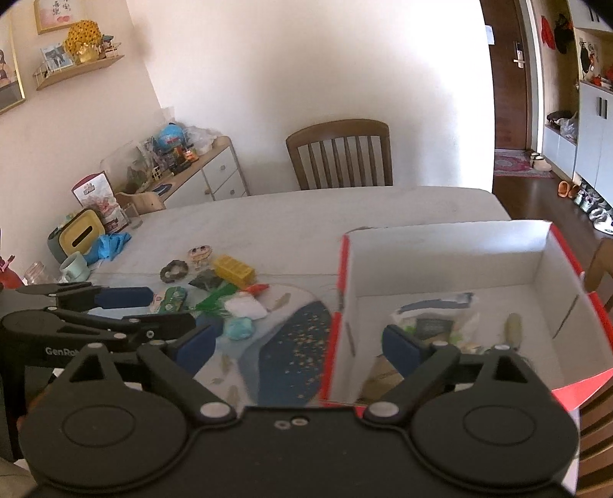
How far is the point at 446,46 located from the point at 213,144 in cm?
118.2

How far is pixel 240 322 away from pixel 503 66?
307.0cm

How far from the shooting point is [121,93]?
995 millimetres

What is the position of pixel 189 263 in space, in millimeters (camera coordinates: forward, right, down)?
(578, -236, 4)

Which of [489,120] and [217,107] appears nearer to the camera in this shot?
[489,120]

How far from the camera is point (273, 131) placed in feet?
4.146

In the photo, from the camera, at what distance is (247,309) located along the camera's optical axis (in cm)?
40.1

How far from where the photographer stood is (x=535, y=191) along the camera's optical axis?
1.667 metres

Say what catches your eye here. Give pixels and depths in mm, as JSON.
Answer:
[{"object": "light blue blob", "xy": [238, 329], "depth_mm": 377}]

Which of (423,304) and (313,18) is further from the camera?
(313,18)

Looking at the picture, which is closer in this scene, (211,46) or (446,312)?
(446,312)

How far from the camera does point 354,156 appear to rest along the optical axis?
47.20 inches

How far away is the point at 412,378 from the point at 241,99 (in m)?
1.404

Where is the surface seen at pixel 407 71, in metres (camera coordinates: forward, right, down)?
(0.933, 0.447, -0.789)

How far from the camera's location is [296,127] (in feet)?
4.028

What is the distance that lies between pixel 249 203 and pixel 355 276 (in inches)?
17.26

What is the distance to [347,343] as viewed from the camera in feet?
0.885

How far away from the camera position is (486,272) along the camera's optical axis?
32.3cm
